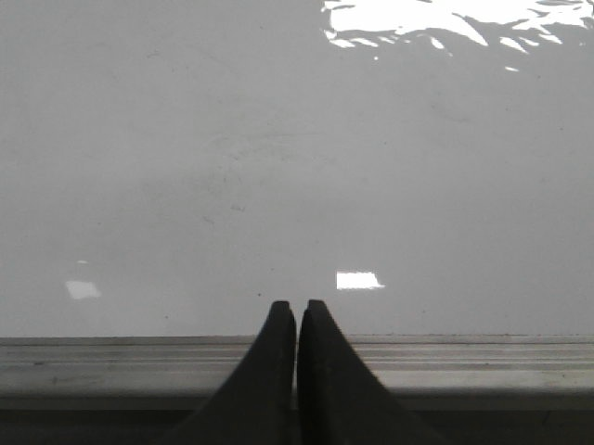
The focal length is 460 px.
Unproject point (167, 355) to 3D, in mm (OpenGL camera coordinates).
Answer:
(-49, -57, -172)

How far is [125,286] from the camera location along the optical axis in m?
0.173

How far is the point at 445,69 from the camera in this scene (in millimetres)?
176

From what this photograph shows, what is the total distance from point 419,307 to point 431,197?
4.1 centimetres

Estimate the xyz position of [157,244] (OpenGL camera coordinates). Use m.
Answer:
(-0.053, -0.015, -0.174)

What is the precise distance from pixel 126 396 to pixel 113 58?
128 mm

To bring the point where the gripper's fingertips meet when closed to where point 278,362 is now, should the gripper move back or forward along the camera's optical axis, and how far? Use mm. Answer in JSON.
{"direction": "back", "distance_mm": 33}

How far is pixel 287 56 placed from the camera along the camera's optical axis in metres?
0.178

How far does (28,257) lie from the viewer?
0.175 m

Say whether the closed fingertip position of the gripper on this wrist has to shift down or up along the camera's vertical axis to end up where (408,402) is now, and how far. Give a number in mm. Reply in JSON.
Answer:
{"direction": "down", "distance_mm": 39}

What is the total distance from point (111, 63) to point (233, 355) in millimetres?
122

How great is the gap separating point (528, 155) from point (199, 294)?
0.134 meters

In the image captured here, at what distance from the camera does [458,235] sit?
171mm

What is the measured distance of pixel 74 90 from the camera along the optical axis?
180 mm

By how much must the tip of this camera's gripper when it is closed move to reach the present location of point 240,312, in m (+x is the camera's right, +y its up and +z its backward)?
(-0.021, -0.008, -0.055)

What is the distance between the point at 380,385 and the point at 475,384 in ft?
0.345

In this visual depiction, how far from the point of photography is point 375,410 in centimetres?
7.0

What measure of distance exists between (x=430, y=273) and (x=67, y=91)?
0.511ft

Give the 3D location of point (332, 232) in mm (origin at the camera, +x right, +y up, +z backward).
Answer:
(13, -11, -173)

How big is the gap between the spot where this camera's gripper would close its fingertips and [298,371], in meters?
0.018

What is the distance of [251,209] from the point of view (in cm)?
17.4

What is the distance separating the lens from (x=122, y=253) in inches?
6.85
